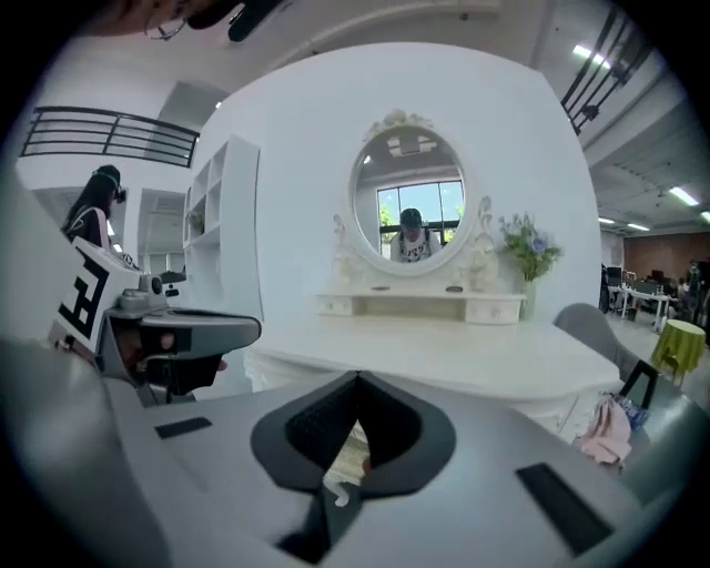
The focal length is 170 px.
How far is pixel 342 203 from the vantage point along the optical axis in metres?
0.719

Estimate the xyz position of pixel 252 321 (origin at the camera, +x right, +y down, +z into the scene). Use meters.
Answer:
(-0.105, 0.036, 0.151)

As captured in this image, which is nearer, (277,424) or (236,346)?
(277,424)

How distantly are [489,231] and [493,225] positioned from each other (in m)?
0.025

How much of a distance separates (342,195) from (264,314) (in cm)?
86.9

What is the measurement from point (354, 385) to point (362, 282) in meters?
0.664

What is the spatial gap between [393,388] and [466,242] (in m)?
0.647

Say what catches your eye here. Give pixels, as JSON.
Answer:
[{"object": "mirror", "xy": [412, 211]}]

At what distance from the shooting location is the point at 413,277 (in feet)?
2.180

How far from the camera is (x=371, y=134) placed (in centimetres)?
60.9

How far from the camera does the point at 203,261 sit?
3.596ft

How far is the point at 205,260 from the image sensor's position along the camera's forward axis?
109.5cm

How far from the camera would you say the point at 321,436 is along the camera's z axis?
0.068 meters

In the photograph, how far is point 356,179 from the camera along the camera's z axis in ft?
2.289

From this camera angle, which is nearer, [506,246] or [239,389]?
[506,246]

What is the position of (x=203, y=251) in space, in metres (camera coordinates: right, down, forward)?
(-1.257, -0.281, 1.083)

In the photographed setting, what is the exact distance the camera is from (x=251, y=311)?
0.963 meters

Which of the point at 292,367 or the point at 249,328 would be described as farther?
the point at 292,367
